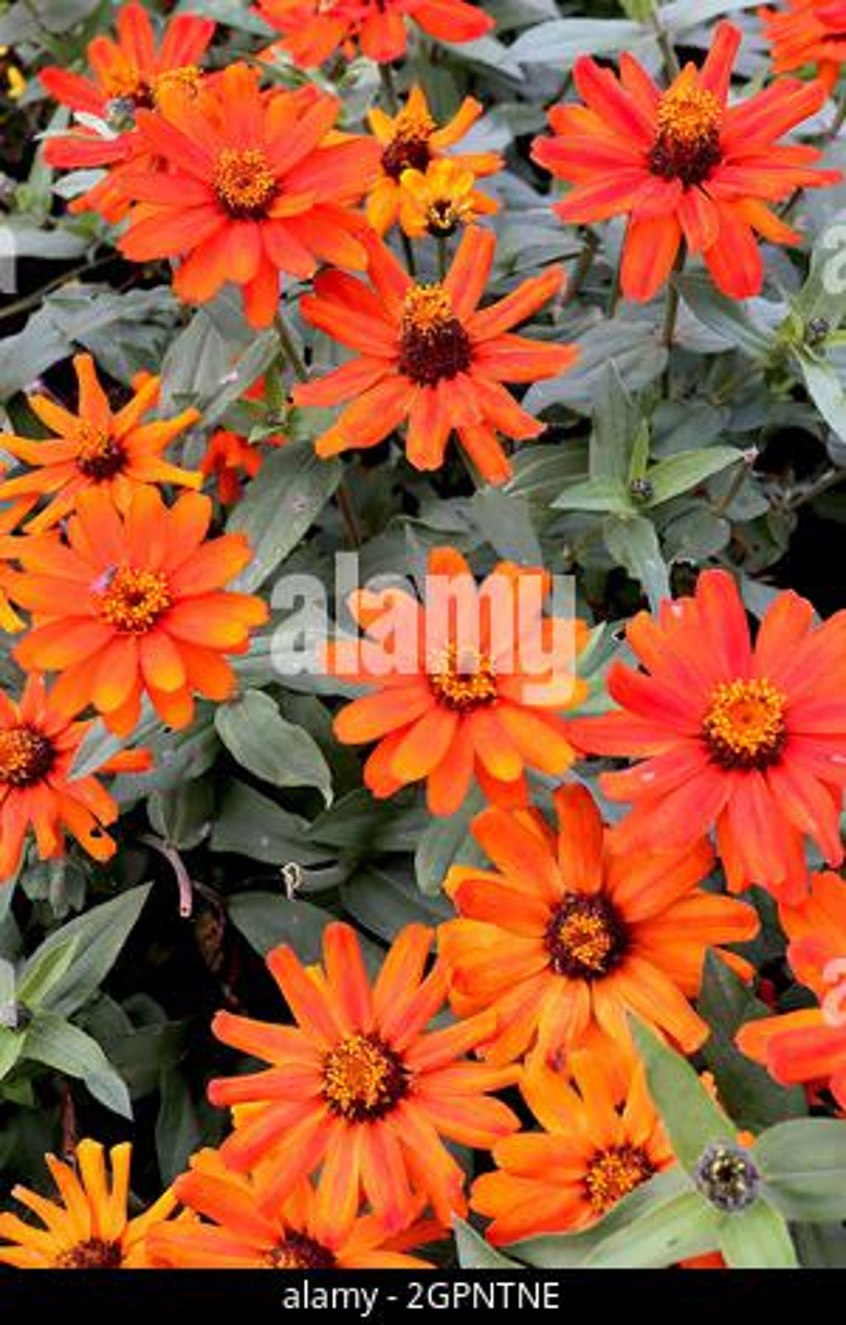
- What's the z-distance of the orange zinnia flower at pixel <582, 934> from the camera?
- approximately 50.3 cm
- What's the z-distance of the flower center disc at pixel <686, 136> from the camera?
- approximately 56.0 cm
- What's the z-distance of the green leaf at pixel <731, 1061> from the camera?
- approximately 49.8 cm
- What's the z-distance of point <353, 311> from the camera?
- approximately 56.1 cm
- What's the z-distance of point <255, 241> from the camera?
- approximately 54.8 cm
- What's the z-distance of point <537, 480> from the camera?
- approximately 60.7 cm
